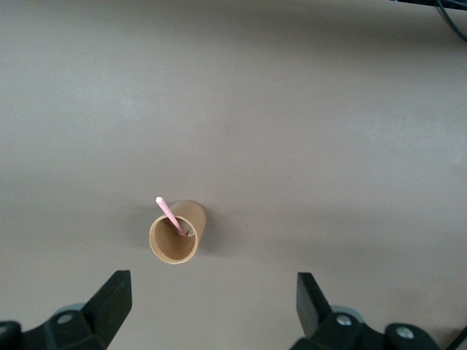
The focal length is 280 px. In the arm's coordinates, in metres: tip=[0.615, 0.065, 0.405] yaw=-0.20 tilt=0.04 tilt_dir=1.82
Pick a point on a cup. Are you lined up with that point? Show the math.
Cup: at (174, 248)
Going straight down, the gripper lands at: (231, 190)
Error right in the picture ≈ -0.098 m
Error up in the picture ≈ -0.088 m
Picture right, in the arm's axes = (cos(yaw), sin(yaw)) = (cos(-0.20), sin(-0.20)) = (0.980, -0.199)
Picture up, in the arm's axes = (-sin(yaw), cos(yaw)) = (0.199, 0.980)
Move = error right * picture right + error up * picture up = -0.098 * (0.980, -0.199) + (-0.088) * (0.199, 0.980) = (-0.114, -0.067) m
New position = tip + move = (0.615, 0.065) + (-0.114, -0.067) = (0.501, -0.002) m
Length of the move = sqrt((-0.114)^2 + (-0.067)^2) = 0.132 m
Lined up (within 0.02 m)? 0.132 >= 0.02, so no
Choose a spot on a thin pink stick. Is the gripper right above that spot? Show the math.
Thin pink stick: at (159, 200)
Going straight down, the gripper lands at: (231, 190)
Error right in the picture ≈ -0.099 m
Error up in the picture ≈ 0.009 m (measured parallel to the ground, though from here the point appears below the landing spot)
Picture right, in the arm's axes = (cos(yaw), sin(yaw)) = (cos(-0.20), sin(-0.20)) = (0.980, -0.199)
Picture up, in the arm's axes = (-sin(yaw), cos(yaw)) = (0.199, 0.980)
Move = error right * picture right + error up * picture up = -0.099 * (0.980, -0.199) + 0.009 * (0.199, 0.980) = (-0.095, 0.029) m
New position = tip + move = (0.615, 0.065) + (-0.095, 0.029) = (0.520, 0.094) m
Length of the move = sqrt((-0.095)^2 + 0.029^2) = 0.099 m
Lined up (within 0.02 m)? 0.099 >= 0.02, so no
